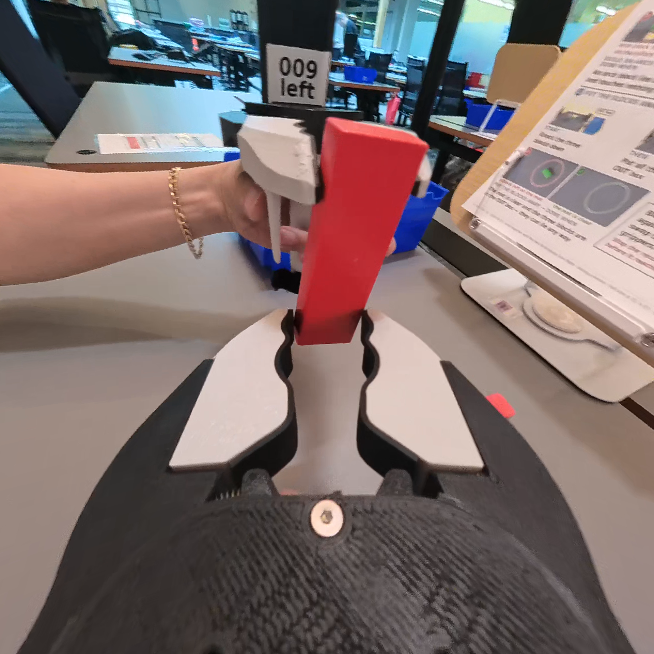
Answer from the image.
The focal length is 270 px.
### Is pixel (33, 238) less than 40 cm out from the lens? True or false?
True.

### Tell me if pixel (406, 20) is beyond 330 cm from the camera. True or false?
True.

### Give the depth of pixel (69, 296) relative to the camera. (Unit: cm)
About 31.4 cm.

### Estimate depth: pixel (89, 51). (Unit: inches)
About 82.5 in.

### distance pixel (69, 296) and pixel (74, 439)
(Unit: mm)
About 188 mm.

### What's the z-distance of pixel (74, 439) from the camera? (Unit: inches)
About 8.3 in.

